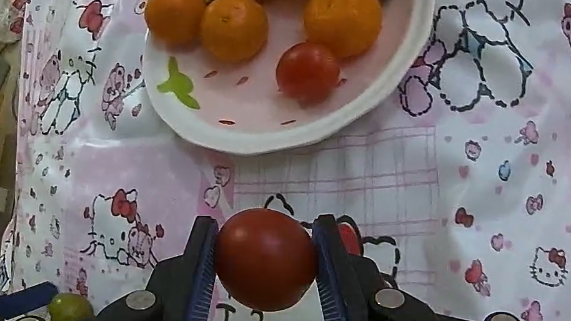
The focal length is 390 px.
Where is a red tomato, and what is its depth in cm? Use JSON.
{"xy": [306, 68], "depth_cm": 19.9}
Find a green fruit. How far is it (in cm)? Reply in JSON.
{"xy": [67, 308], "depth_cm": 22.4}
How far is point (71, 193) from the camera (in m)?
0.274
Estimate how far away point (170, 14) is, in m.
0.240
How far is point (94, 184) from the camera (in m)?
0.269
